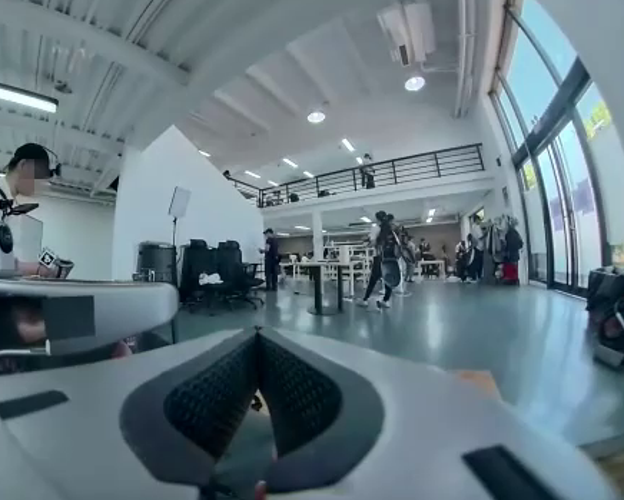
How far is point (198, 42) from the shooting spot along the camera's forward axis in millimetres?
1127

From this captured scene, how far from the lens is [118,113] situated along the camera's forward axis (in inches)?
64.35

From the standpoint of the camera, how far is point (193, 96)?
1.50m

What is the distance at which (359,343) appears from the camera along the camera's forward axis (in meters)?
2.25

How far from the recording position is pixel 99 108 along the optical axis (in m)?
1.42

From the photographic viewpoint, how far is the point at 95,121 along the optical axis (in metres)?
1.59

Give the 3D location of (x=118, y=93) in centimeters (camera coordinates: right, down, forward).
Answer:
(-200.5, -167.7, 134.4)

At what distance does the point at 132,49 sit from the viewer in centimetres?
89.8

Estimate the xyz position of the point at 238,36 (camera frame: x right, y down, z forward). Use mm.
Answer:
(-465, -1610, 1106)

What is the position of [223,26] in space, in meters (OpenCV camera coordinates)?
(-0.575, -1.720, 1.052)

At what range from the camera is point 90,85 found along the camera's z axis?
3.516 feet

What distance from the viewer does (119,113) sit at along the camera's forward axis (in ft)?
5.41
